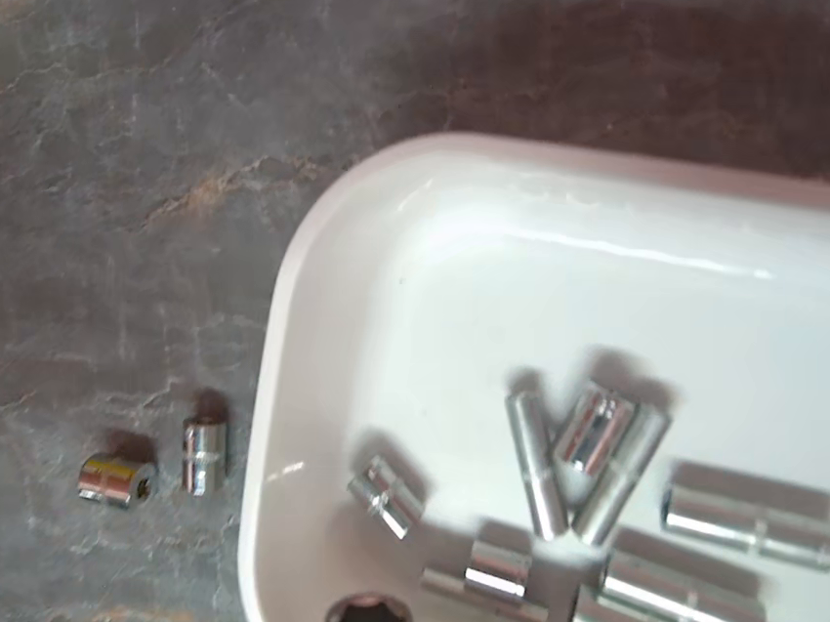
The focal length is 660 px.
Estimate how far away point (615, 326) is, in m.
0.22
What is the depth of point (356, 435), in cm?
25.2
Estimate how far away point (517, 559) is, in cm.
23.5
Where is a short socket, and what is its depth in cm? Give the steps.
Position in the image: (115, 481)
Edges: (79, 473), (150, 489)
Size in the image = sqrt((150 - 79)^2 + (489 - 473)^2) = 73 px
True size ≈ 3.1 cm
Distance from the camera = focal length * true size / size in the image = 660 * 3.1 / 73 = 28.0 cm
